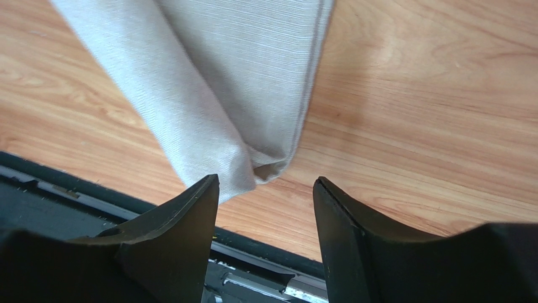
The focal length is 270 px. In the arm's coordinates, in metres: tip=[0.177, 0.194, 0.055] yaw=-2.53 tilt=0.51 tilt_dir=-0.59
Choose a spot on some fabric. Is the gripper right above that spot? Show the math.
Fabric: pixel (208, 61)
Going straight down, the gripper lands at: (278, 149)
Error right in the picture ~ -0.045 m
Error up in the picture ~ 0.059 m
Picture right, in the arm's axes = (cos(yaw), sin(yaw)) = (cos(-2.53), sin(-2.53)) = (-0.819, -0.574)
Picture up, in the arm's axes = (-sin(yaw), cos(yaw)) = (0.574, -0.819)
Move = error right * picture right + error up * picture up = -0.045 * (-0.819, -0.574) + 0.059 * (0.574, -0.819) = (0.071, -0.022) m
Target = tip + move = (0.177, 0.194) + (0.071, -0.022) = (0.248, 0.172) m
Length of the move = sqrt(0.071**2 + (-0.022)**2) = 0.074 m
Lined up (within 0.02 m)? 0.074 >= 0.02, so no
